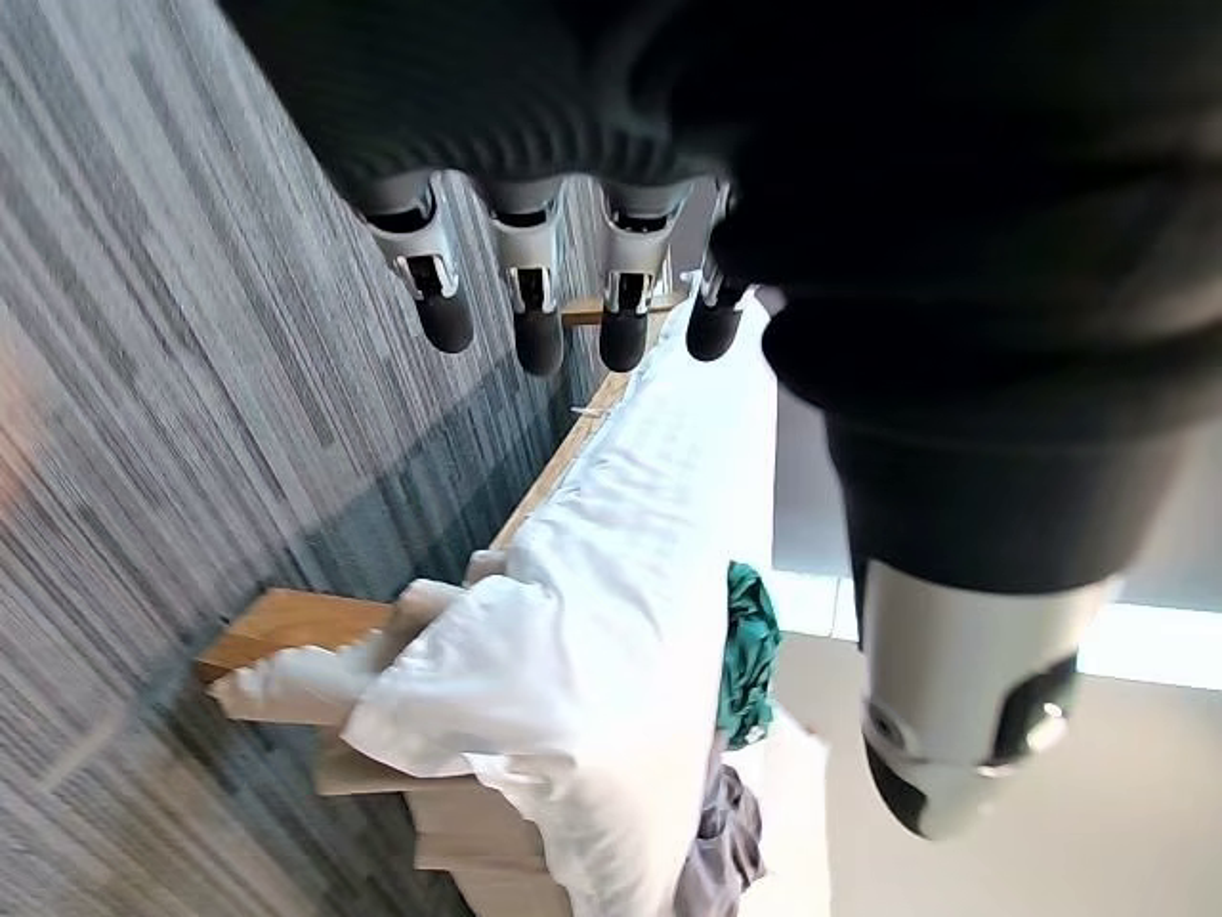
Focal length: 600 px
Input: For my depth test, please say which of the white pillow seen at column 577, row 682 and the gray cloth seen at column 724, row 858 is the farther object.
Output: the gray cloth
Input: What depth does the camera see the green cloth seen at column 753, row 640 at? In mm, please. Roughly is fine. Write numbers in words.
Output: eight hundred six millimetres
